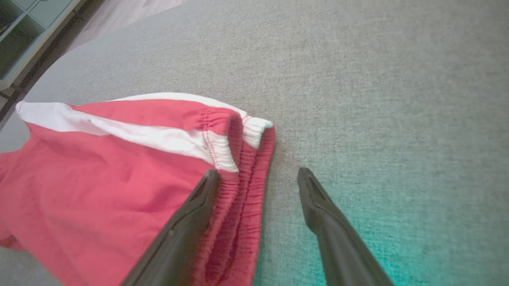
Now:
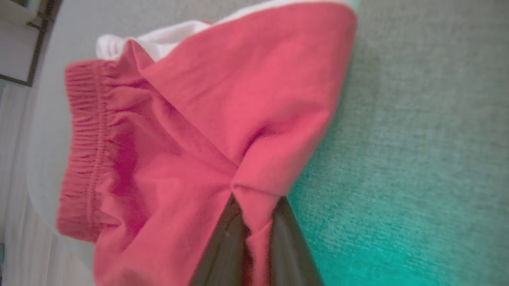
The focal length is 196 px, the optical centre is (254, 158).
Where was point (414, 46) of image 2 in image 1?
[261, 89]
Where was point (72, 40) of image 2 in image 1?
[45, 99]
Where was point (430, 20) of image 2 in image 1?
[269, 77]
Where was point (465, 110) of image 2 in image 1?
[286, 116]
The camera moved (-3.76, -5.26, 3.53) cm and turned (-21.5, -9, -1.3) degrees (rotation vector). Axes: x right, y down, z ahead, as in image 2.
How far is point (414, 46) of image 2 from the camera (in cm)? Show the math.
Same point in image 1: (261, 89)
Lens distortion: too large to triangulate
Estimated depth ~ 7.6 cm
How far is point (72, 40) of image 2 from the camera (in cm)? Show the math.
Same point in image 1: (45, 99)
Lens distortion: too large to triangulate
Estimated depth ~ 25.4 cm
